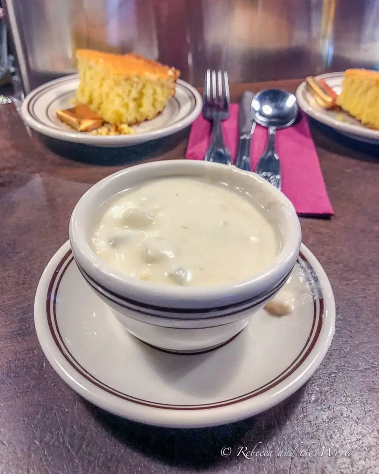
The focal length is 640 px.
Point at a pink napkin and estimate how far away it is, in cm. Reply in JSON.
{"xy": [288, 152], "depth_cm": 48.0}
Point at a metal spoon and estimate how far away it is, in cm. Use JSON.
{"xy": [273, 119], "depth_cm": 51.7}
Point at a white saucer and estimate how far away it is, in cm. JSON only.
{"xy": [177, 374], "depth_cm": 32.4}
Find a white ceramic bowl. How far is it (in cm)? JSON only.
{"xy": [184, 303], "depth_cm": 29.7}
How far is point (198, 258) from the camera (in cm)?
31.9
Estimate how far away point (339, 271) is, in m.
0.39
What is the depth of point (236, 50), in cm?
60.4
